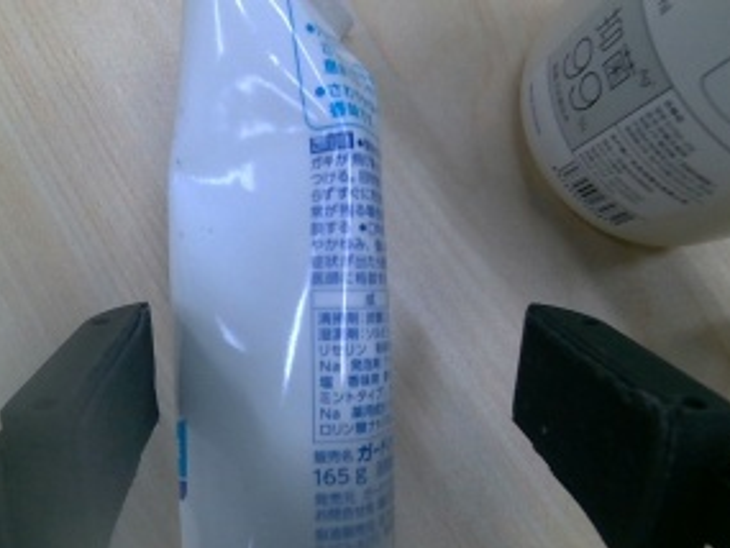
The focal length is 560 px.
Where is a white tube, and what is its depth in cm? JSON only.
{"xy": [277, 226], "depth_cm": 9.1}
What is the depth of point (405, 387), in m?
0.132
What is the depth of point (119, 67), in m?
0.134
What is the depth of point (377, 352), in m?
0.092
